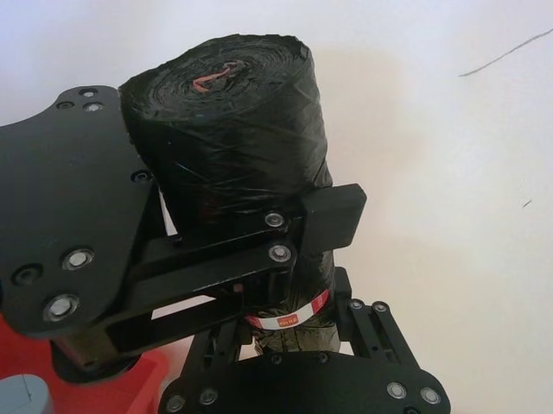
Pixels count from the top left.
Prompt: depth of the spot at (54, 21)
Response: approximately 20.7 centimeters

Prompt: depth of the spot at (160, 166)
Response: approximately 8.3 centimeters

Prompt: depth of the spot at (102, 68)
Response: approximately 21.4 centimeters

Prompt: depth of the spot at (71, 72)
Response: approximately 22.1 centimeters

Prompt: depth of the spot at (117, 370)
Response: approximately 7.4 centimeters

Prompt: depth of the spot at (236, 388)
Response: approximately 10.0 centimeters

